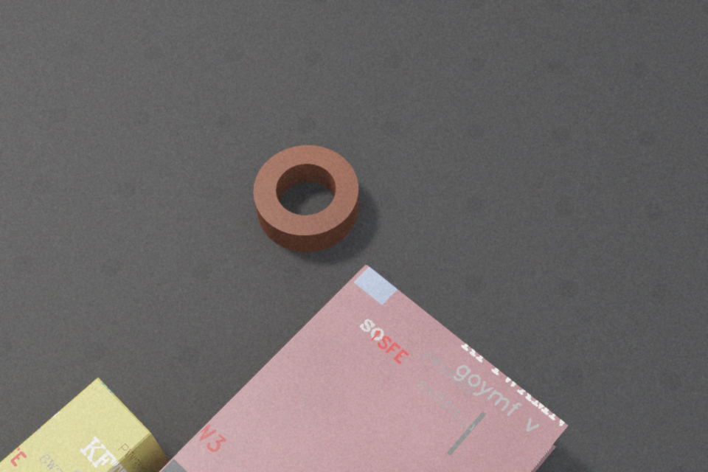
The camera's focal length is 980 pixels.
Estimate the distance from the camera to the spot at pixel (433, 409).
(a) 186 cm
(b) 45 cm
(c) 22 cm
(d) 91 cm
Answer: (b) 45 cm
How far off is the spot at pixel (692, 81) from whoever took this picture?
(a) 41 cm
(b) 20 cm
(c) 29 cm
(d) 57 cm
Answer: (d) 57 cm
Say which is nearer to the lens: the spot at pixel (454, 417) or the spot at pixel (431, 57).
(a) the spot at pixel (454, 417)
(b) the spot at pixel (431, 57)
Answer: (a) the spot at pixel (454, 417)
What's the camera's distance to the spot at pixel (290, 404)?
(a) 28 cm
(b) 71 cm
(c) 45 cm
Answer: (c) 45 cm
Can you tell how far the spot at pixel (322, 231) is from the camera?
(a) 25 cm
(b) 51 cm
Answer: (b) 51 cm
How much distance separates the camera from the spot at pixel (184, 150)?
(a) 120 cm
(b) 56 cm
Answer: (b) 56 cm
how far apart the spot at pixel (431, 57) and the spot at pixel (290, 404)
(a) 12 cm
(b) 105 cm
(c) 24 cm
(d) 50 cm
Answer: (c) 24 cm
